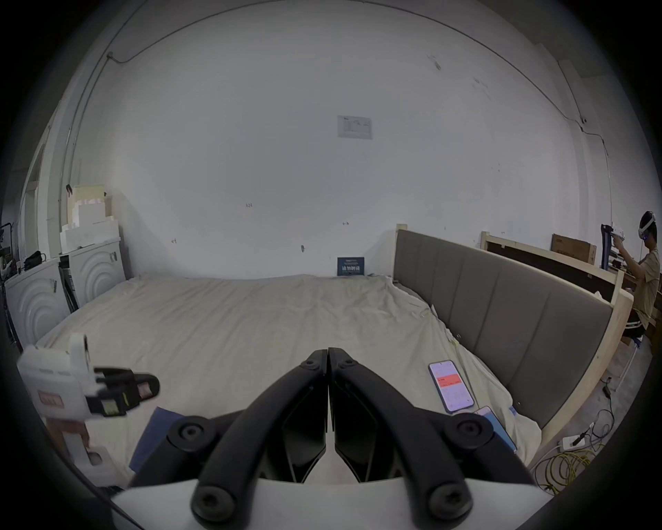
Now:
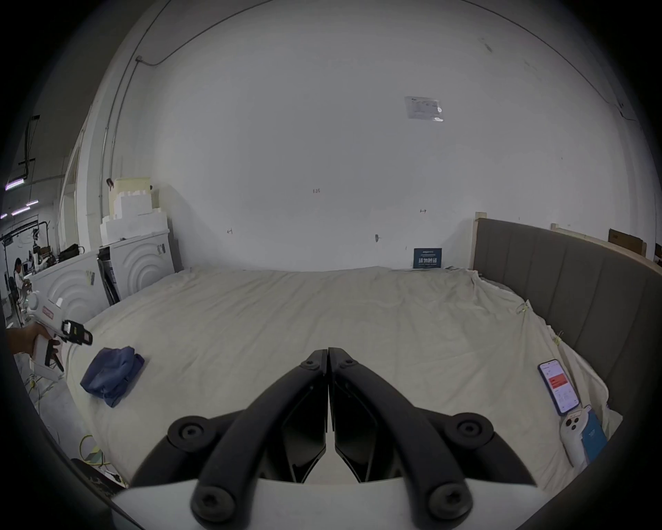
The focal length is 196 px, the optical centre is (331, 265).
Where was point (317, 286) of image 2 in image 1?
[245, 293]
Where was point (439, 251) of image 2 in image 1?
[361, 259]
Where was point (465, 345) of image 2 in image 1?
[356, 344]
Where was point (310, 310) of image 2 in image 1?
[234, 314]
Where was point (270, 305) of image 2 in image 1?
[203, 310]
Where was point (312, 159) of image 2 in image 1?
[247, 175]
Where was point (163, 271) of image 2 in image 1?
[115, 279]
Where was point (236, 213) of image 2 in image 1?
[179, 223]
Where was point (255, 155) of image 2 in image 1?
[198, 170]
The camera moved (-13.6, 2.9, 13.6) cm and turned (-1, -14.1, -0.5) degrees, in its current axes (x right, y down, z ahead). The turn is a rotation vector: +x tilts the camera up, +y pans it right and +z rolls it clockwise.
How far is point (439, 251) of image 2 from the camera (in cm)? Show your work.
Match in image 1: (361, 259)
Lens distortion: too large to triangulate
Depth by eye ≈ 104.5 cm
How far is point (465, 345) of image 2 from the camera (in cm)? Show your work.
Match in image 1: (356, 344)
Lens distortion: too large to triangulate
Depth by eye ≈ 40.6 cm
